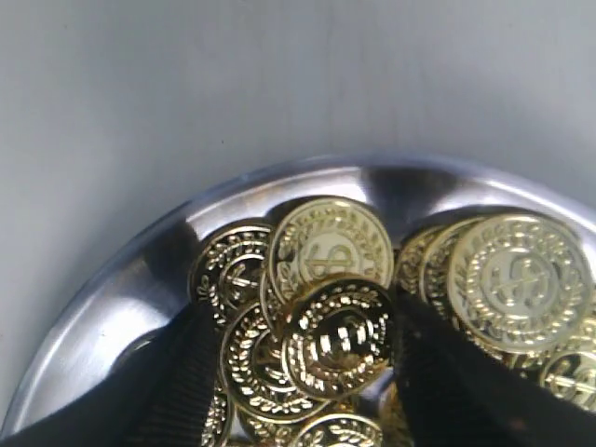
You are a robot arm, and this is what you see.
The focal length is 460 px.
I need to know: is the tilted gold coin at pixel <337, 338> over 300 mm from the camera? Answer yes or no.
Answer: No.
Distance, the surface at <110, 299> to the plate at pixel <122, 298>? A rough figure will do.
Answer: 3 mm.
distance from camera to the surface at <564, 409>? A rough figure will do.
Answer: 68 mm.
